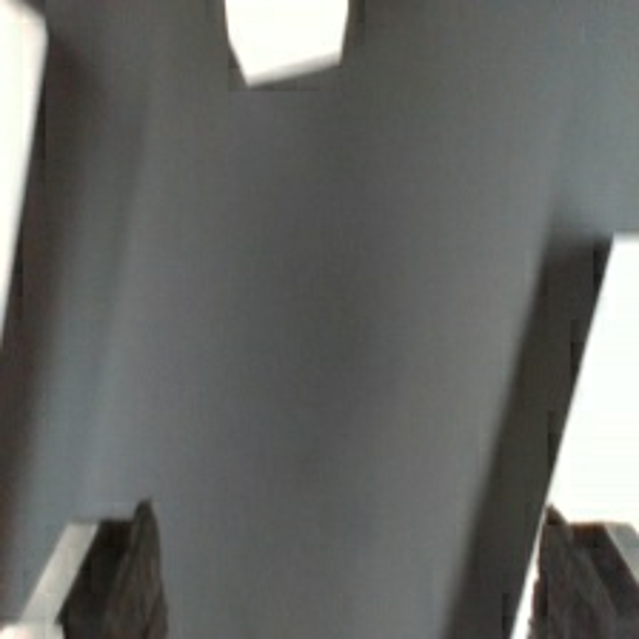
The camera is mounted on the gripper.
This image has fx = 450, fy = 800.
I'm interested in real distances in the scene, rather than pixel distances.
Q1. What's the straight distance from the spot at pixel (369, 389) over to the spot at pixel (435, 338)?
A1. 24 mm

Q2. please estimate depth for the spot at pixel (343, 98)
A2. 145 mm

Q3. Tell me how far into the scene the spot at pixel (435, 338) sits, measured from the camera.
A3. 150 mm

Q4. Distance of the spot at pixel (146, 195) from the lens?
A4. 146 mm

